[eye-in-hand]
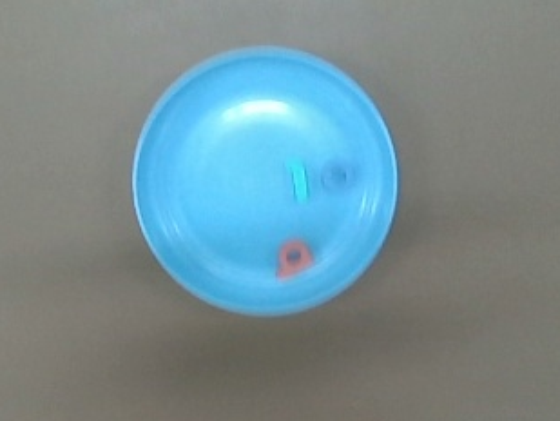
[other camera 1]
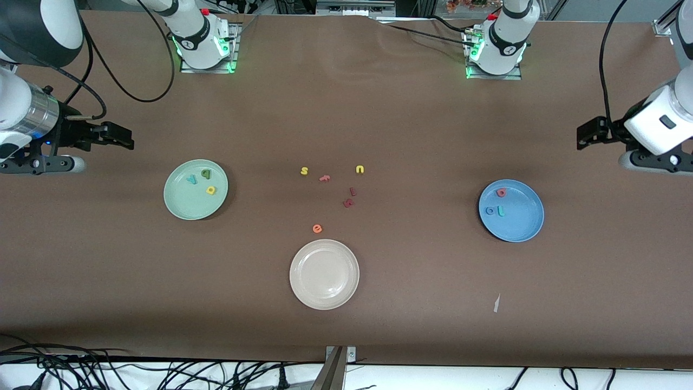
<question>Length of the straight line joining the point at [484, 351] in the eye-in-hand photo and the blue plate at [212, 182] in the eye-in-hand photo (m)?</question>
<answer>0.259 meters</answer>
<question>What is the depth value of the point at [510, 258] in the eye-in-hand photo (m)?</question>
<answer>0.564 meters</answer>
